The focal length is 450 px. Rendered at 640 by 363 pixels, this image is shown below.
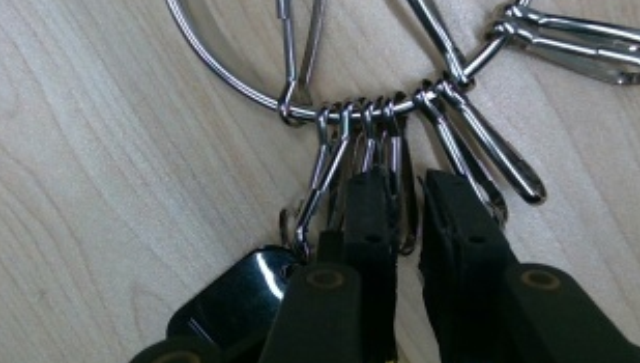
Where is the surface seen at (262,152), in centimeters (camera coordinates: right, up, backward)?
(-1.4, 0.7, -11.3)

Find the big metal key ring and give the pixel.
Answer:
(197, 52)

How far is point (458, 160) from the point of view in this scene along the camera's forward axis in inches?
4.21

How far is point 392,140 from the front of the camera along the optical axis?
101 millimetres

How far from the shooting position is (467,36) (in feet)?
0.335

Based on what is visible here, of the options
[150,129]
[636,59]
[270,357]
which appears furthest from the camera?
[150,129]

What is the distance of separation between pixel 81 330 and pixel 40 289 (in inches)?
0.61

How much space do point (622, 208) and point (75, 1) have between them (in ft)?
0.466

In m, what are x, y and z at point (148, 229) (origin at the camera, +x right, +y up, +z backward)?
(-0.044, -0.012, -0.121)

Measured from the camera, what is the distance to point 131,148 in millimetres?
117

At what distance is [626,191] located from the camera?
0.105 meters

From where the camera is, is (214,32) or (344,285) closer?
(344,285)

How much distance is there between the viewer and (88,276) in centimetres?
12.6

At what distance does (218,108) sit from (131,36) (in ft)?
0.086

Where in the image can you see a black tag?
(241, 293)

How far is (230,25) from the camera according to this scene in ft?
0.354

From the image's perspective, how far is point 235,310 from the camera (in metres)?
0.109

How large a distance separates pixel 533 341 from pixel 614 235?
0.071 m

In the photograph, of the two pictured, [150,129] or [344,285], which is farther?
[150,129]
